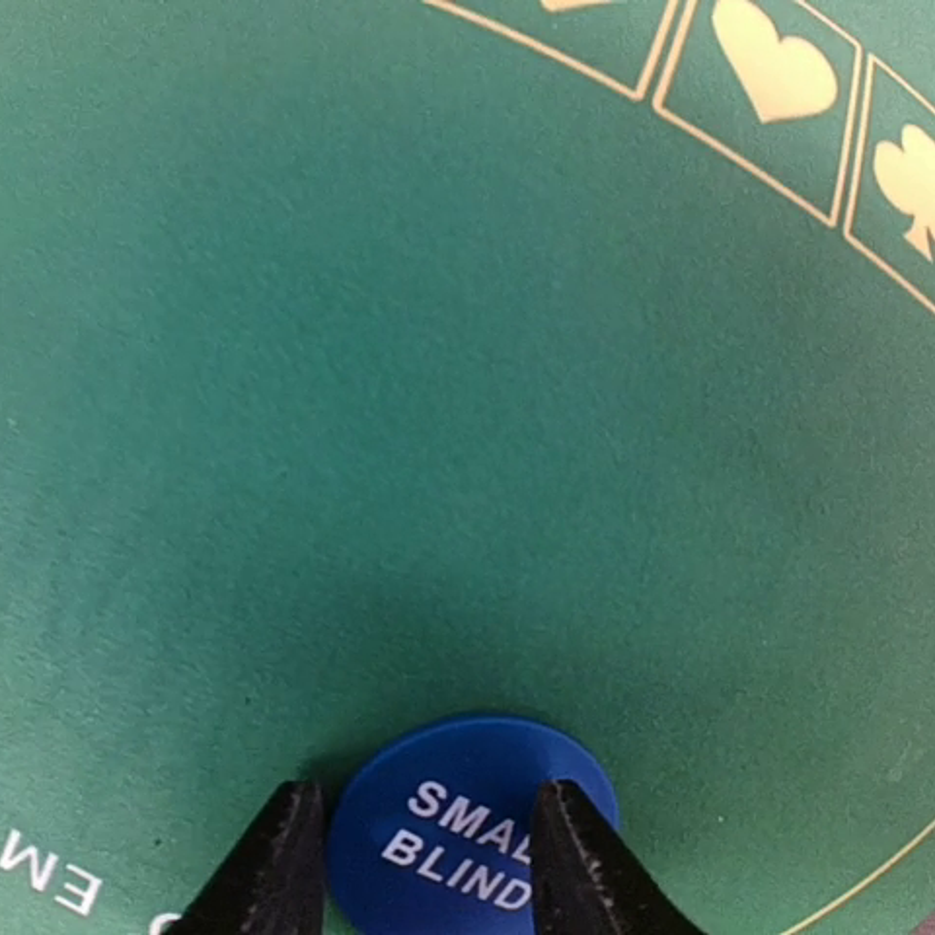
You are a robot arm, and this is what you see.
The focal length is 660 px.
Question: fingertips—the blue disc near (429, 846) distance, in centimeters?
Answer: The blue disc near (429, 846) is located 0.5 centimeters from the end effector's fingertips.

